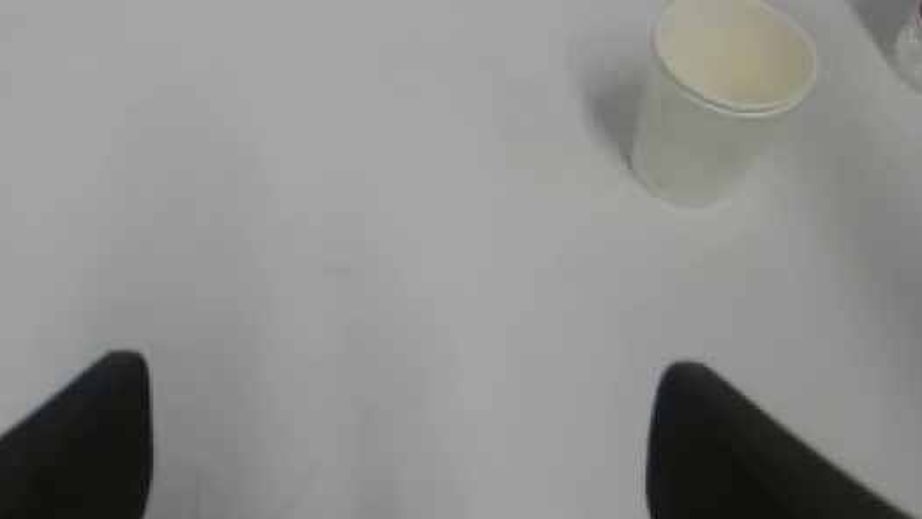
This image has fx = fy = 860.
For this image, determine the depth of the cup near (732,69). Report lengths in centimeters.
About 39.8 cm from the camera.
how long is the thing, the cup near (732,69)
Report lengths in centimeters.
It's about 9.9 cm long.
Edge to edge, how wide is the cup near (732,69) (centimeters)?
I'd say 6.1 cm.
